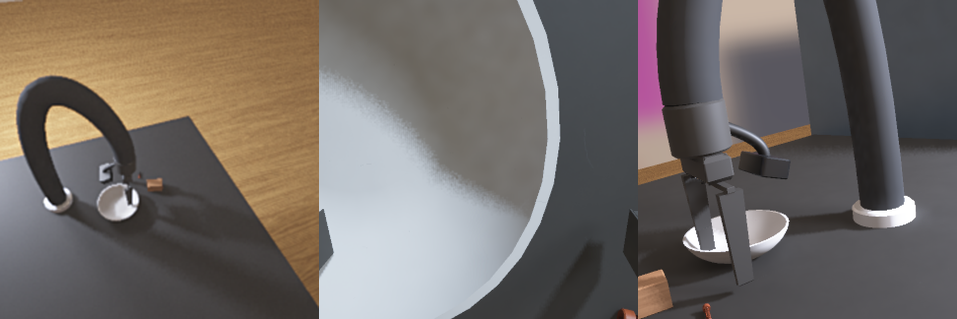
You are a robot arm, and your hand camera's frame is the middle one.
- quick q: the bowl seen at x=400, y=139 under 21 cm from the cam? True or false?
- true
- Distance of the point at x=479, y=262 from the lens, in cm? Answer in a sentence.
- I'd say 9.8 cm.
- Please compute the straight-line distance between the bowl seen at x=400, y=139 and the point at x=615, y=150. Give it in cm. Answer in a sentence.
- My estimate is 7.6 cm.
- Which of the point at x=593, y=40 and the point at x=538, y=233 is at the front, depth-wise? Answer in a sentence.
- The nearer one is the point at x=593, y=40.
